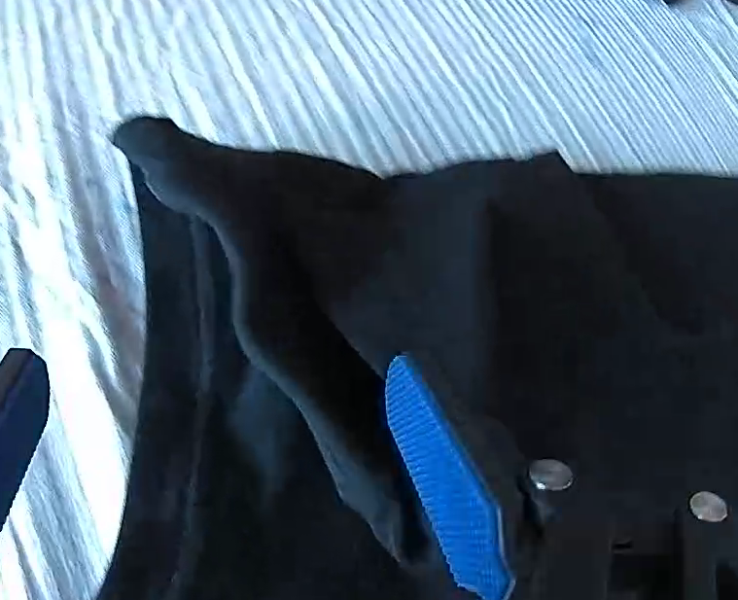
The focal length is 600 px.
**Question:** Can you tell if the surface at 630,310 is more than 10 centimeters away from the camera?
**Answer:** yes

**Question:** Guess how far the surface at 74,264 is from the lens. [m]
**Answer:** 0.193 meters

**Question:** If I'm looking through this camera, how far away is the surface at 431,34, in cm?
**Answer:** 29.9 centimeters

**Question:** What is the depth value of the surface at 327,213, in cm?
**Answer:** 22.3 centimeters

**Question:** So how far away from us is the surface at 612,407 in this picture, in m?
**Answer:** 0.236 meters

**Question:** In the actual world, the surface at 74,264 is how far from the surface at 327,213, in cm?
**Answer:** 9.6 centimeters

